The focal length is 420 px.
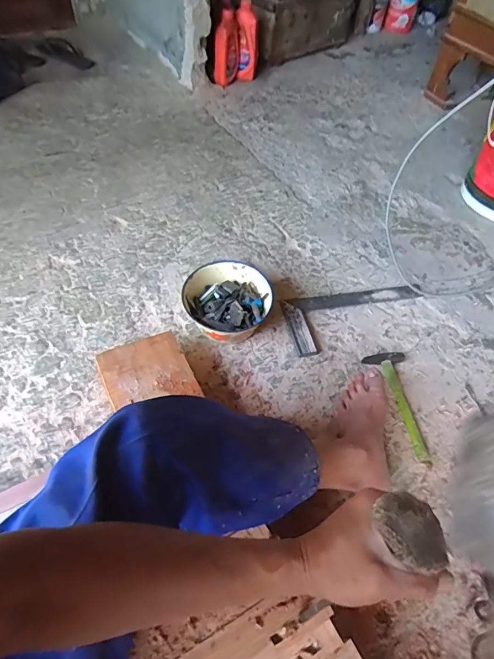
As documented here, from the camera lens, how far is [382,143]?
1.503 m

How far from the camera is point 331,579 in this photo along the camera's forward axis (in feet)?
0.996

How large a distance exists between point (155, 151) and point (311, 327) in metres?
0.807

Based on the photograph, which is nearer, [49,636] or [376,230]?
[49,636]

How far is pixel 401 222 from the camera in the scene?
1.213 metres

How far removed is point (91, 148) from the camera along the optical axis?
1.283 metres

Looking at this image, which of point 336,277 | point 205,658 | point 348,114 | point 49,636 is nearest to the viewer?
point 49,636

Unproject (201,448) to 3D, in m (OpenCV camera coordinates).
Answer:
(-0.051, 0.137, 0.463)

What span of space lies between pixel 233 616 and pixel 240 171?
116.2 centimetres

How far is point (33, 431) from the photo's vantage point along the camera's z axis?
728 millimetres

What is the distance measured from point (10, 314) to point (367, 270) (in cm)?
82.9

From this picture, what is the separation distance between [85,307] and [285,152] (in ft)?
2.836

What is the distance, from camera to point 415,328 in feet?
3.118

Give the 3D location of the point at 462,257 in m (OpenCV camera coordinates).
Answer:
(0.582, -0.186, 1.130)

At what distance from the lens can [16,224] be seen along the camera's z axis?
1.052m

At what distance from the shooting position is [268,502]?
518mm

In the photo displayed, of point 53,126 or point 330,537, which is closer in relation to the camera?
point 330,537

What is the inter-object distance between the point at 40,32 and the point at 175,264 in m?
1.390

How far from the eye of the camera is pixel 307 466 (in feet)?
1.882

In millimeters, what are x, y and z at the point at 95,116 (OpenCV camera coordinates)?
(-485, -672, 1391)

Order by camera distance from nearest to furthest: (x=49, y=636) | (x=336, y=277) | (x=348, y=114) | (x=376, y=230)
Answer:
(x=49, y=636)
(x=336, y=277)
(x=376, y=230)
(x=348, y=114)

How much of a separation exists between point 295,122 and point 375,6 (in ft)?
3.735

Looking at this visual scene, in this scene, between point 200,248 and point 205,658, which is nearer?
point 205,658
